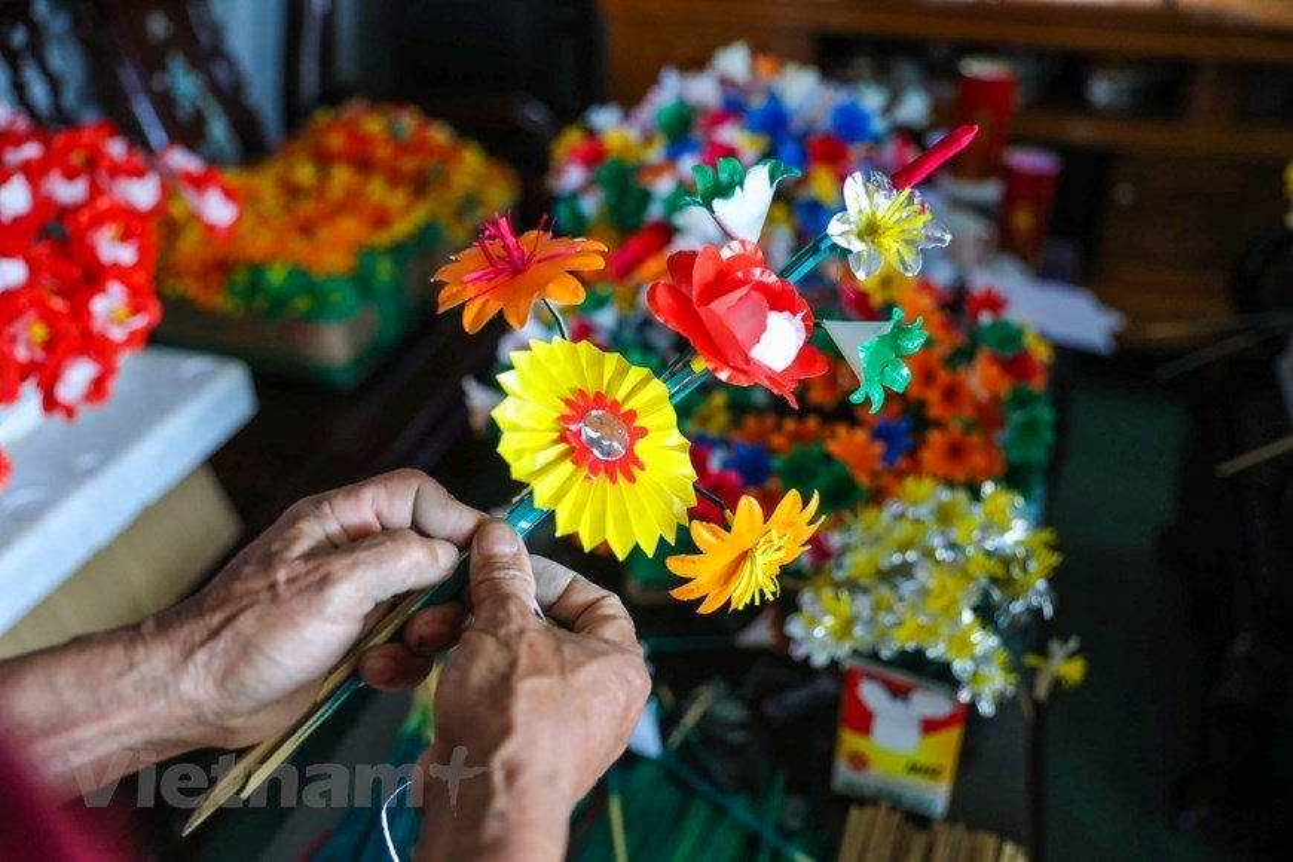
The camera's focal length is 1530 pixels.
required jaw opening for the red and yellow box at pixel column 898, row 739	0.10 metres
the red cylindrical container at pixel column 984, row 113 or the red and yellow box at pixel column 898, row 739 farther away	the red cylindrical container
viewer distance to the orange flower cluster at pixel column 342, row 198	1.78 metres
